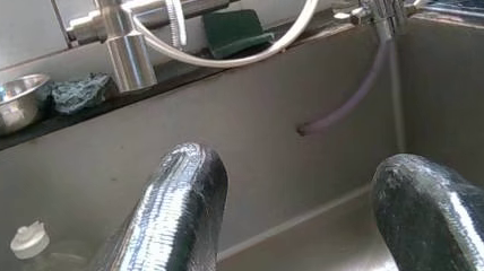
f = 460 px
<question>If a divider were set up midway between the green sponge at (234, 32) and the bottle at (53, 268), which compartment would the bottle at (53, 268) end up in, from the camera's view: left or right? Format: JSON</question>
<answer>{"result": "left"}</answer>
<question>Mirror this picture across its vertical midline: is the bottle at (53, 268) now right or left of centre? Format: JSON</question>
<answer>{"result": "right"}</answer>
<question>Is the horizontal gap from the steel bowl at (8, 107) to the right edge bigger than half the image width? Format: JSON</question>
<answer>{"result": "yes"}</answer>
